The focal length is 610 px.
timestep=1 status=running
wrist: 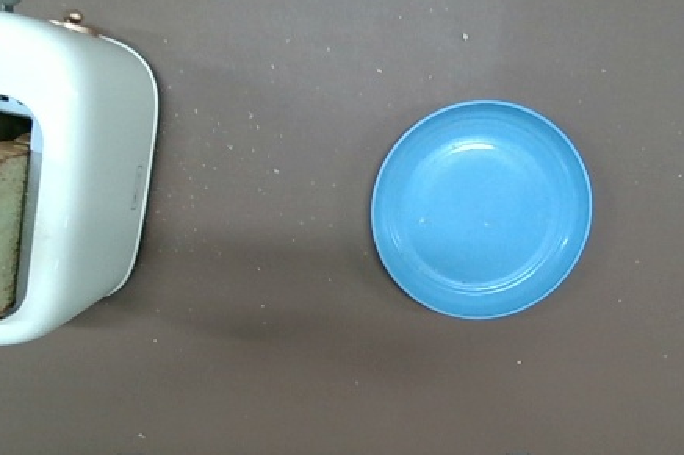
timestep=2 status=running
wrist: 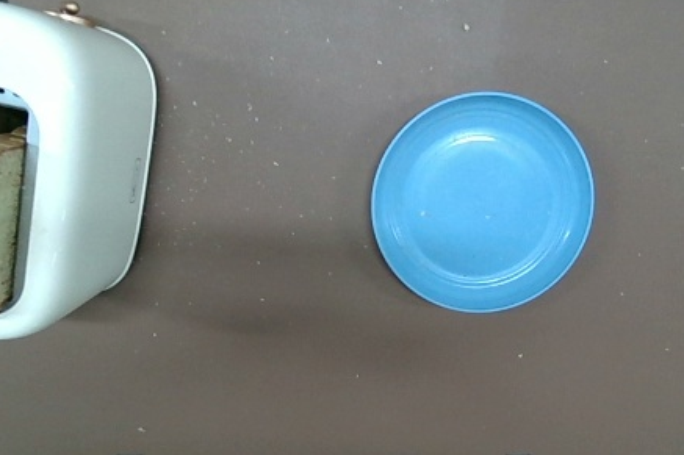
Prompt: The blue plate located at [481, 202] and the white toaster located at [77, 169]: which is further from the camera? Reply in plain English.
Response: The more distant is the blue plate.

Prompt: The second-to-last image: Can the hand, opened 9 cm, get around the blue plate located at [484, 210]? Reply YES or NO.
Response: NO

